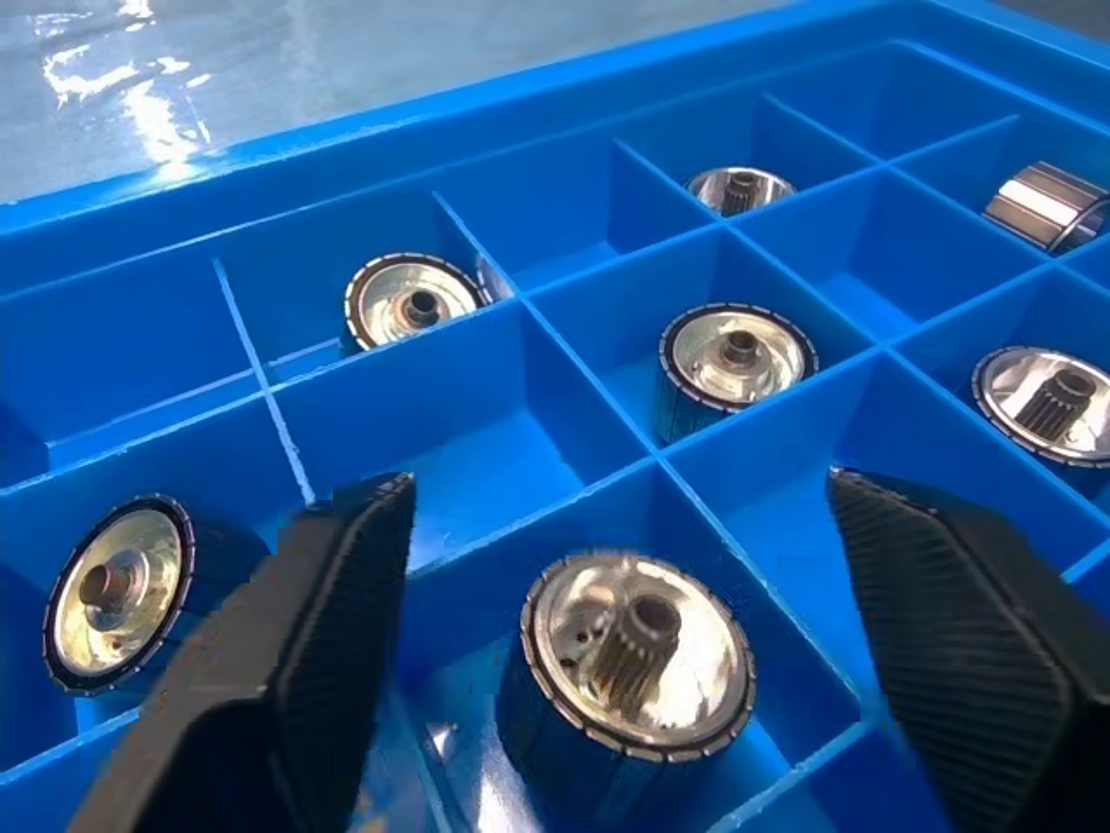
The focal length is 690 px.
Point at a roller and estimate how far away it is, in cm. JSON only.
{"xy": [637, 669], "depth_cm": 9.9}
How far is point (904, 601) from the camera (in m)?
0.083
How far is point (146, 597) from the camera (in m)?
0.117
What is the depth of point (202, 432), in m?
0.133
